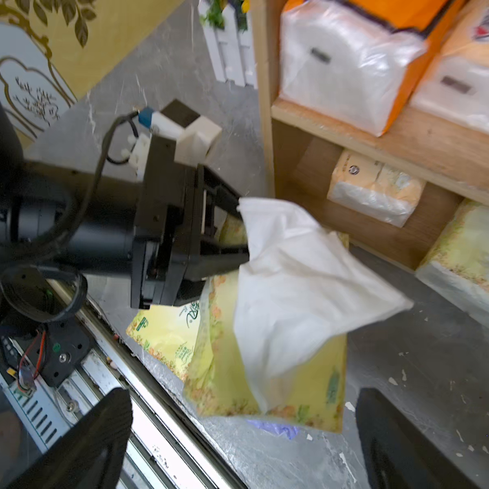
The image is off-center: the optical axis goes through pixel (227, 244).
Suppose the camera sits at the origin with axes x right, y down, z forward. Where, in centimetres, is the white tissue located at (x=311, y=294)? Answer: (3.3, 2.0, 12.5)
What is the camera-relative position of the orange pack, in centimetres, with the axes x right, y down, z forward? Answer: (9.6, -11.3, 14.6)
